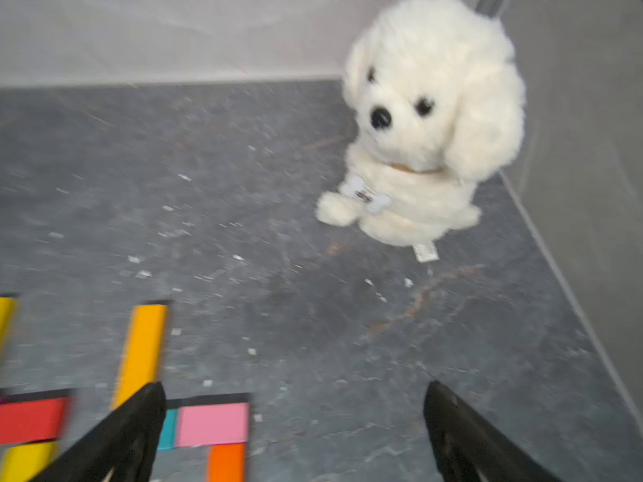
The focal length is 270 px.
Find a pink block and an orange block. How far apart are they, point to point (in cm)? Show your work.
Pink block: pixel (209, 424), depth ≈ 24.5 cm
Orange block: pixel (228, 456), depth ≈ 23.8 cm
Gap across the image ≈ 2.9 cm
Depth gap = 24.5 - 23.8 = 0.7 cm
Total distance = √(gap across the image² + depth gap²) = √(2.9² + 0.7²) = 3.0 cm
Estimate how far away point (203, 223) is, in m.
0.362
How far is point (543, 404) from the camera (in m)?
0.270
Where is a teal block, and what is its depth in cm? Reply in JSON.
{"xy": [169, 442], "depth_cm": 23.9}
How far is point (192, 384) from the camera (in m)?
0.272
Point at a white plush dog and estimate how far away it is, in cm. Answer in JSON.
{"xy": [434, 86], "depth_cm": 21.2}
